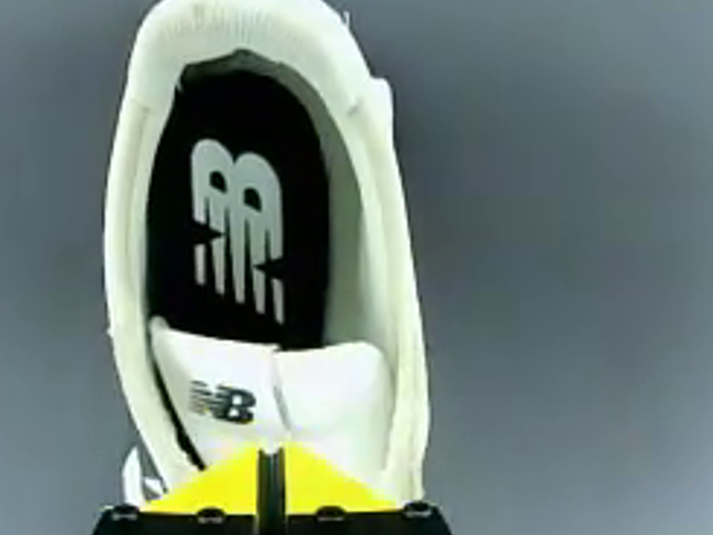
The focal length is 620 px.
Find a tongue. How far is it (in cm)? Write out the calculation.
Pixel: (237, 393)
Edges: (168, 390), (388, 415)
Size in the image = √((388 − 168)² + (415 − 390)²) = 221 px
Real size ≈ 5.1 cm
Depth = focal length × real size ÷ size in the image = 620 × 5.1 ÷ 221 = 14.3 cm
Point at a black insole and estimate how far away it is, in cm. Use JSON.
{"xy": [237, 242], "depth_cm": 19.3}
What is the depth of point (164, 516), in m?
0.08
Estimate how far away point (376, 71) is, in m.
0.23
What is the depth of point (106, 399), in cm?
23.5
